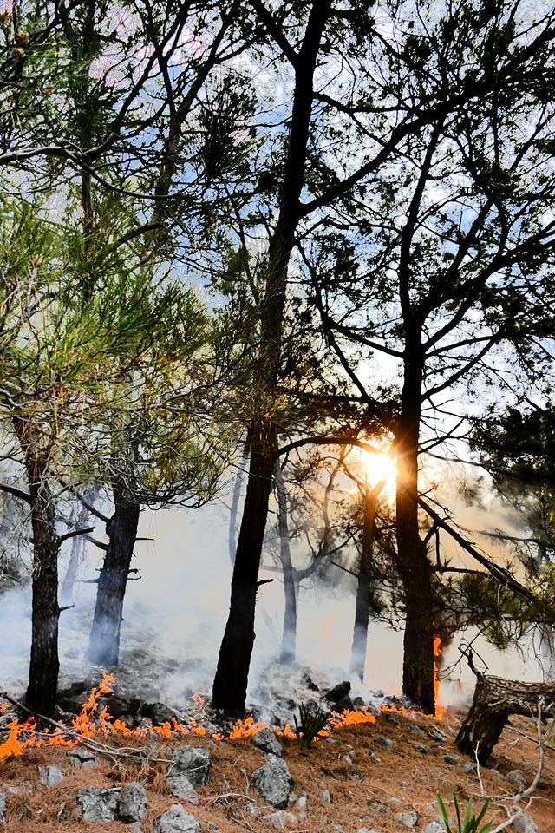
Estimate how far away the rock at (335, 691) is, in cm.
539.5
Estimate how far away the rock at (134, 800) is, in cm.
235.9
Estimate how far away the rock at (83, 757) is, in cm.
284.8
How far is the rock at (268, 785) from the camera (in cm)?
286.7
